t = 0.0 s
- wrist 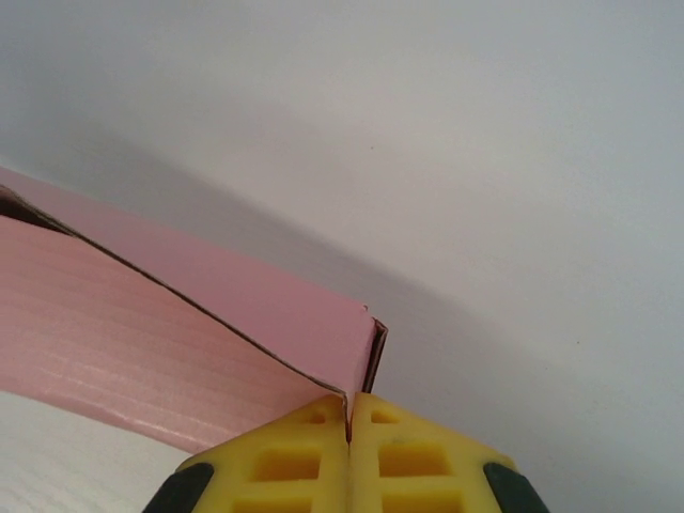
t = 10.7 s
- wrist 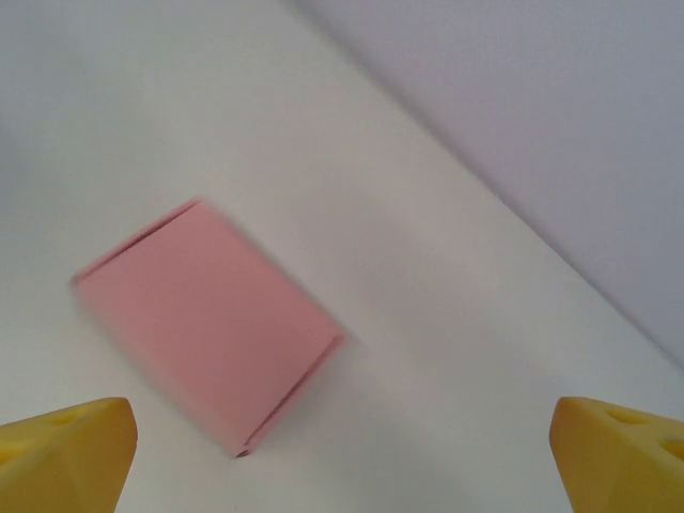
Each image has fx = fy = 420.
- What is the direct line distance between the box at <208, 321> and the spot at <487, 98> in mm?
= 419
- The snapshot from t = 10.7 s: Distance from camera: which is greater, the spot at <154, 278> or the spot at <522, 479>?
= spot at <522, 479>
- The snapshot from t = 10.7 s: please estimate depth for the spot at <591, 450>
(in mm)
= 81
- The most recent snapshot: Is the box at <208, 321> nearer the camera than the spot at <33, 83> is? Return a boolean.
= True
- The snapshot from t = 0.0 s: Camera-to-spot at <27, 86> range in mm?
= 261
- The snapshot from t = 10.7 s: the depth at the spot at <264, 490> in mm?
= 271
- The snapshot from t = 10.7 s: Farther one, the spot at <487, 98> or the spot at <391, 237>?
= spot at <487, 98>
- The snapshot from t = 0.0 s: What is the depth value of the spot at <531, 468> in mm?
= 181
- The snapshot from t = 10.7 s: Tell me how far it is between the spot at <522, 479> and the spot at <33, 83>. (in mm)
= 533
